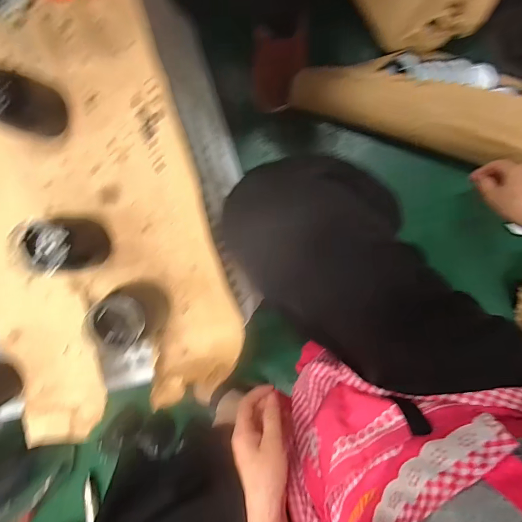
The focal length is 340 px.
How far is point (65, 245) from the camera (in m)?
0.358
